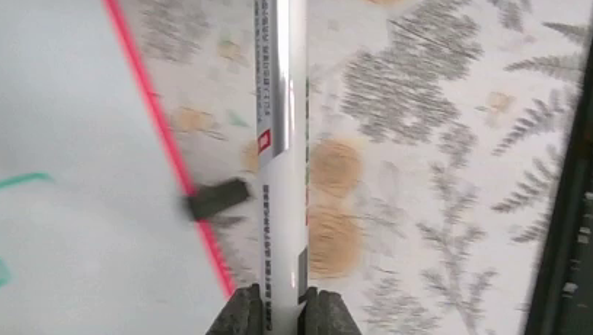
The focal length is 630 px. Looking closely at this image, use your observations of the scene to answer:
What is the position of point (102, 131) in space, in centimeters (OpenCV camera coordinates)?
(-8.9, -1.6, 29.0)

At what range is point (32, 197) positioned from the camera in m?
0.263

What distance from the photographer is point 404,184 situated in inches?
13.04

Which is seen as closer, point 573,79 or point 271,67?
point 271,67

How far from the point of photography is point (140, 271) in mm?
287

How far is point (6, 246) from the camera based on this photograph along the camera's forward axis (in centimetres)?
25.1

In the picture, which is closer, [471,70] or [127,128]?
[127,128]

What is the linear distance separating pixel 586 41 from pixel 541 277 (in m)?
0.123

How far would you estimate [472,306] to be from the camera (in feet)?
1.096

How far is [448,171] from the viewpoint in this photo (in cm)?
32.9

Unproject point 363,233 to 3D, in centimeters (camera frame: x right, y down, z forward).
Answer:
(3.6, 3.6, 33.5)

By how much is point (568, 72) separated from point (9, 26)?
0.868ft

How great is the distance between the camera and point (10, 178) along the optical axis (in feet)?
0.848

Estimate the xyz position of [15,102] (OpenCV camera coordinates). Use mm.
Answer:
(-118, -27, 267)

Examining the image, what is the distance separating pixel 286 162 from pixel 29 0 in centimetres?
21.3

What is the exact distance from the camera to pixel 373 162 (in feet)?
1.087

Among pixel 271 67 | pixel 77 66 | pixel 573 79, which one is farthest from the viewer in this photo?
pixel 573 79

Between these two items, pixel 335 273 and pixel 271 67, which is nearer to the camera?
pixel 271 67

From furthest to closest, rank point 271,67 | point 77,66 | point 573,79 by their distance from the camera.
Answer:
point 573,79 > point 77,66 > point 271,67

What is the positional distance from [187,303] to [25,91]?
0.120 metres

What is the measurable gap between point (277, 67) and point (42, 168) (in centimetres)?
18.5

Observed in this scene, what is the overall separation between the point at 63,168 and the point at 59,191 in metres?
0.011

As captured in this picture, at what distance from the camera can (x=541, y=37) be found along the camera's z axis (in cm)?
32.0
